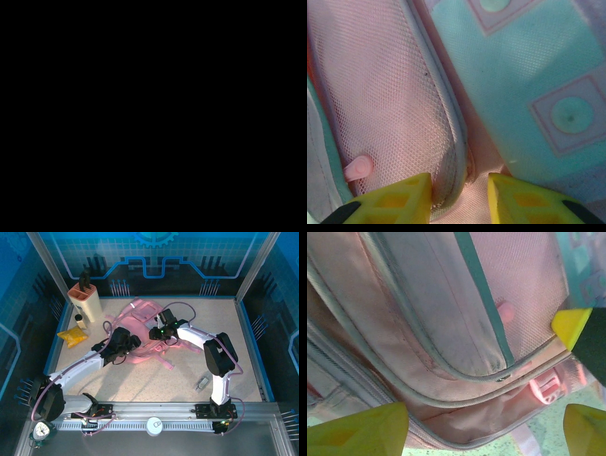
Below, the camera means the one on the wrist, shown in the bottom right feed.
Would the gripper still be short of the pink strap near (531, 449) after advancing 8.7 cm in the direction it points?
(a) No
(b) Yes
b
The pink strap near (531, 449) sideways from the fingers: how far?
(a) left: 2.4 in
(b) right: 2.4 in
b
